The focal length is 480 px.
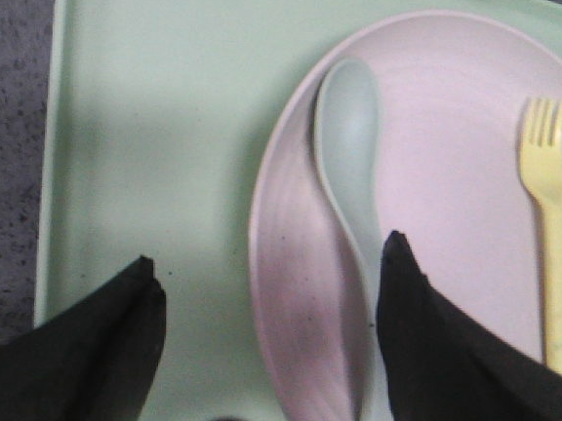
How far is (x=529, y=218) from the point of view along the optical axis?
0.252 m

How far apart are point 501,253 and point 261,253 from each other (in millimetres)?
132

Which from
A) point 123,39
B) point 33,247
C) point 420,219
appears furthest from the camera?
point 420,219

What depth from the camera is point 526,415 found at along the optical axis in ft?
0.217

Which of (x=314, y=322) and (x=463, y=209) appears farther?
(x=463, y=209)

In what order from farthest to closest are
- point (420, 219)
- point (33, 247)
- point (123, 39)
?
1. point (420, 219)
2. point (123, 39)
3. point (33, 247)

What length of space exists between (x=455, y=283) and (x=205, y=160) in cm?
12.9

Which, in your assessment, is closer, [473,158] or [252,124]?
[252,124]

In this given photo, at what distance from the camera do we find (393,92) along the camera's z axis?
23.0 centimetres

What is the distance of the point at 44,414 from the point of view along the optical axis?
0.225ft

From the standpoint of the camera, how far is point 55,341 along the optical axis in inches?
3.05

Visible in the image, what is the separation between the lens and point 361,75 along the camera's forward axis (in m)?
0.207

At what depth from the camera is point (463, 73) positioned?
0.249 m

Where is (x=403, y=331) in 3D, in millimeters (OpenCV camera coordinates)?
(26, 26, 104)

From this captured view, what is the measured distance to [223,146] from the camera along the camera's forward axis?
7.58 inches

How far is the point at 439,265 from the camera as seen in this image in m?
0.224

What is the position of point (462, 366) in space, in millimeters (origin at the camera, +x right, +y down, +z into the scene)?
(30, 25, 80)

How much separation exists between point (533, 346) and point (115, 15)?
0.788ft

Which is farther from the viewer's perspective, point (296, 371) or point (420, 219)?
point (420, 219)

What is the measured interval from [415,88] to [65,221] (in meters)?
0.170

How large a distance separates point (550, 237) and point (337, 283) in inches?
4.69

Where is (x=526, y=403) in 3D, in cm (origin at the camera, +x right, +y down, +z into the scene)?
(3.3, 2.6, 6.6)

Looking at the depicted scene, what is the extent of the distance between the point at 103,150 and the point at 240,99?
5.9 cm
